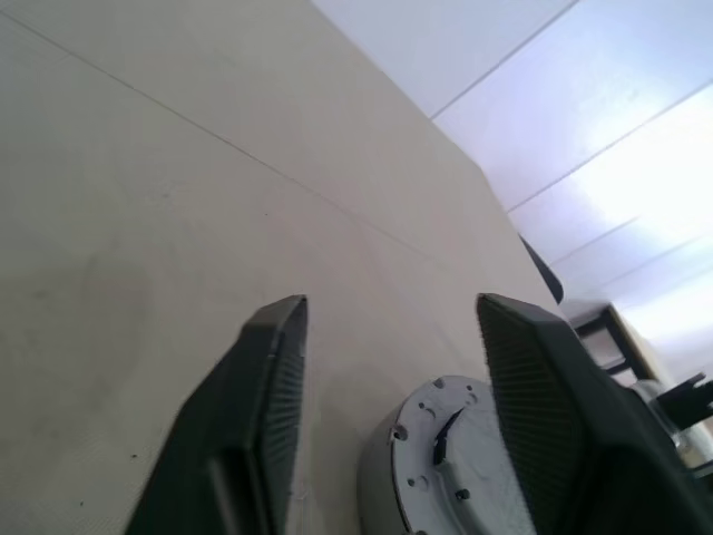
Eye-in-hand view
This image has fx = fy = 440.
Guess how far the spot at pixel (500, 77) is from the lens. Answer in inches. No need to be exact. The depth is 29 inches.
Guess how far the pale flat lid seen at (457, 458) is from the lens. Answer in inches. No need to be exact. The depth is 6 inches.
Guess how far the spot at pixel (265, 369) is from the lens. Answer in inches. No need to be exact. The depth is 3 inches.
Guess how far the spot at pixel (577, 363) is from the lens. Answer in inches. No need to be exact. The depth is 3 inches.
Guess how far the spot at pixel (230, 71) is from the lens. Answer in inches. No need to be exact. The depth is 11 inches.
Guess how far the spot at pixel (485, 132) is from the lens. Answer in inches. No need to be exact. The depth is 32 inches.
